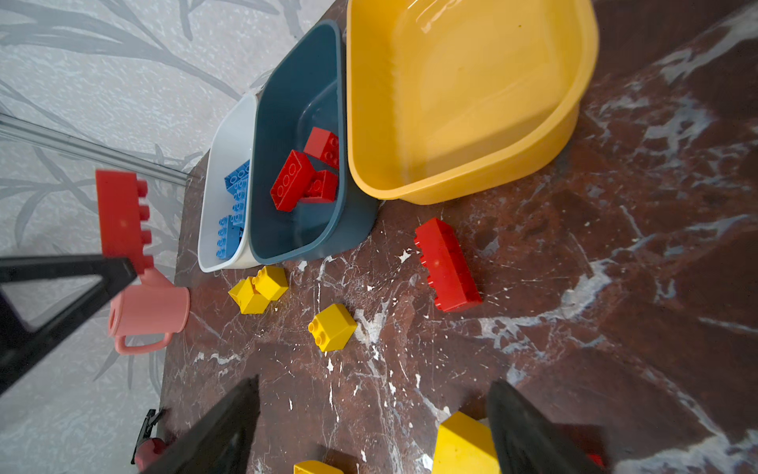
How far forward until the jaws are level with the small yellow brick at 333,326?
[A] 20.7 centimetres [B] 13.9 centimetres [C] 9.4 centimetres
B
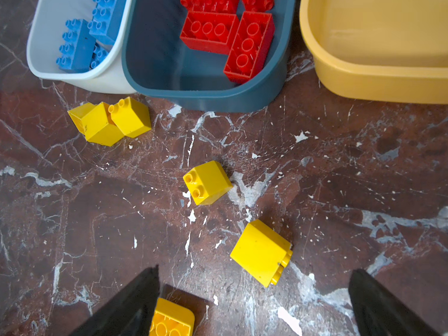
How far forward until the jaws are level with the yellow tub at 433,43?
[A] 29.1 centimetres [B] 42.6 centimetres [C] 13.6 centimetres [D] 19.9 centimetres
C
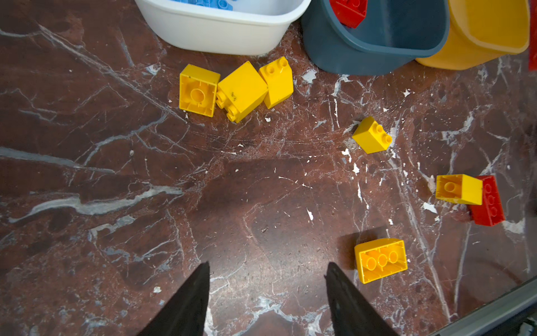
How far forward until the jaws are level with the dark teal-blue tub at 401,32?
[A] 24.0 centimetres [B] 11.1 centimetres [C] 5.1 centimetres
A
